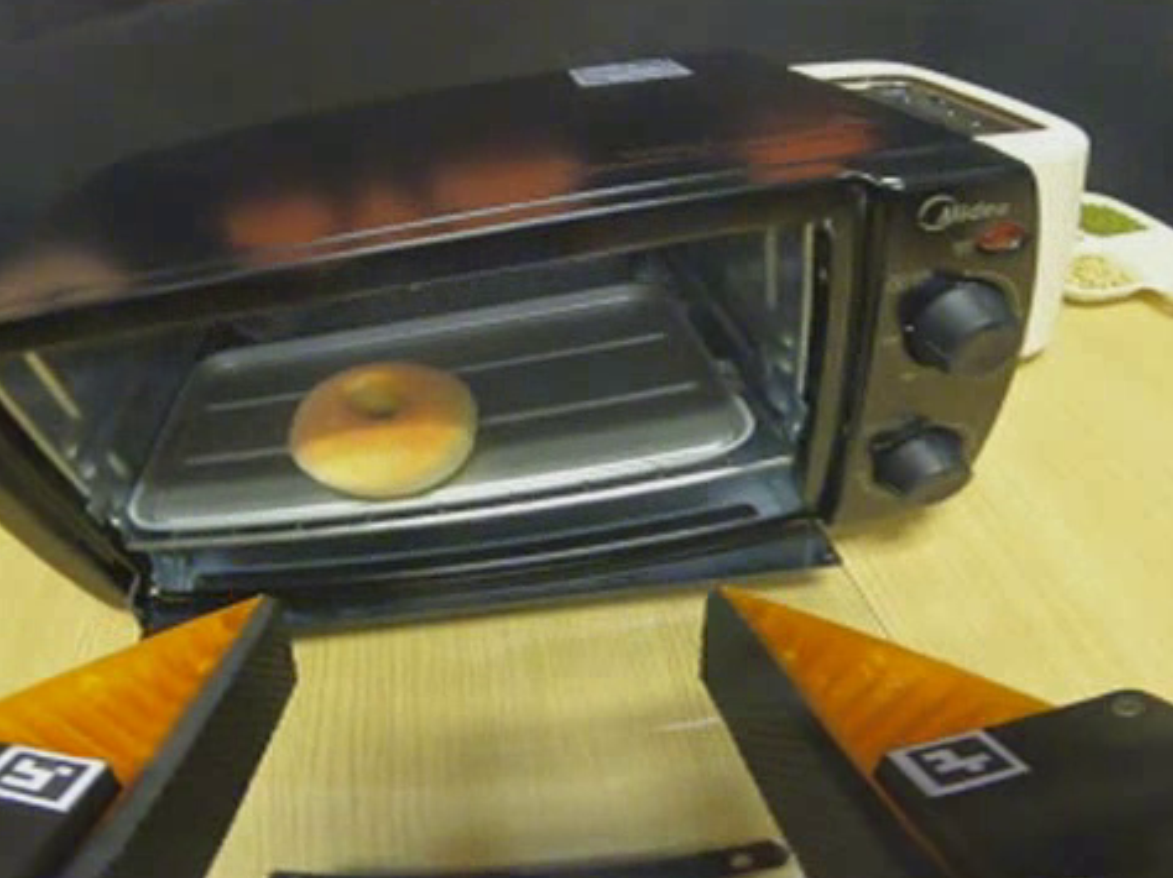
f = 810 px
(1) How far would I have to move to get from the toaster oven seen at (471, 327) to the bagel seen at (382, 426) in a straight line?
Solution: 123 mm
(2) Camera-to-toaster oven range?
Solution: 397 mm
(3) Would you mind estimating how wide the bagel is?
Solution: 69 mm
